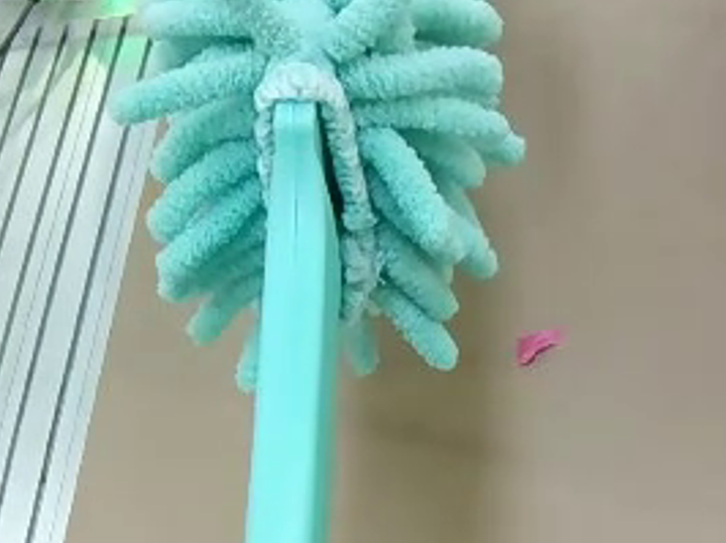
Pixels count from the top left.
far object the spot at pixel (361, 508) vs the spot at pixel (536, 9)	the spot at pixel (536, 9)
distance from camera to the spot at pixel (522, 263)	47.5 centimetres
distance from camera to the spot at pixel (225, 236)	16.8 centimetres
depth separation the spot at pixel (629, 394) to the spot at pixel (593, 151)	6.5 centimetres
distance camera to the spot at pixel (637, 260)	45.7 centimetres
